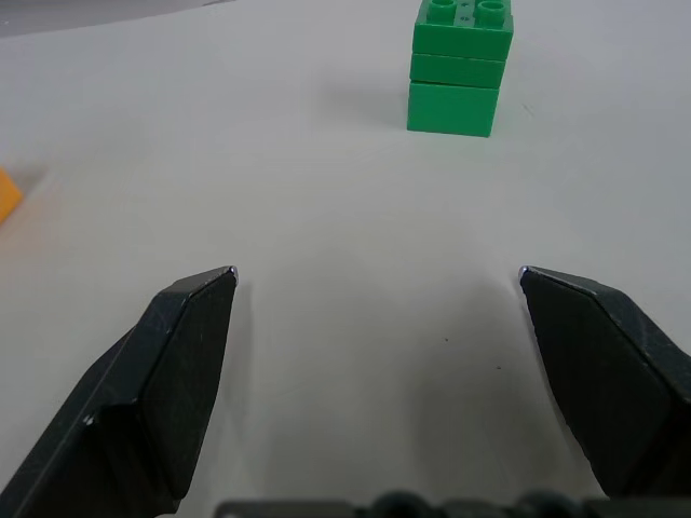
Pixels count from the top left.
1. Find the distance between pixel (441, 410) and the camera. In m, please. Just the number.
0.090
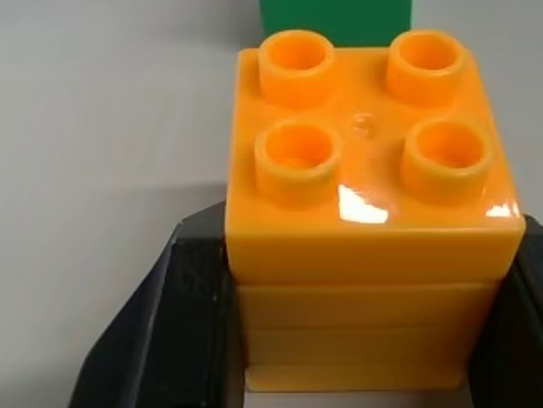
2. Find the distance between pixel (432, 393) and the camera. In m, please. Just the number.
0.084
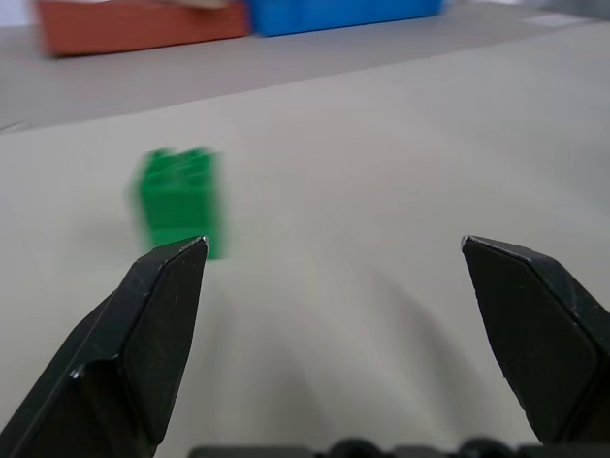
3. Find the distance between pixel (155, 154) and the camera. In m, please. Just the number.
0.162
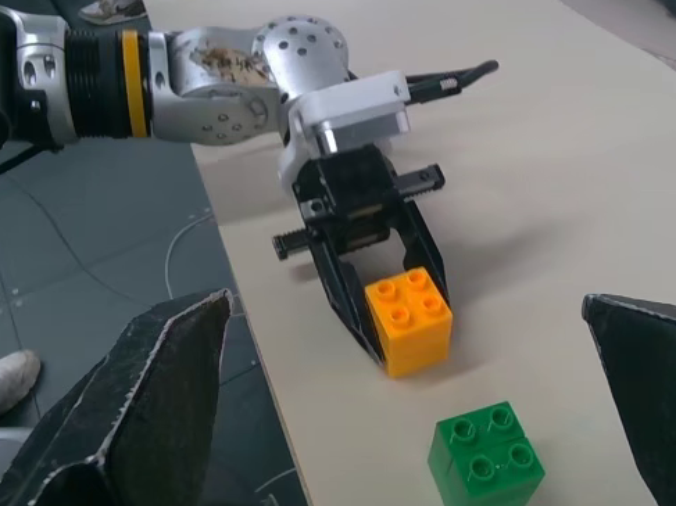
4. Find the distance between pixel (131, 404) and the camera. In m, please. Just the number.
0.065
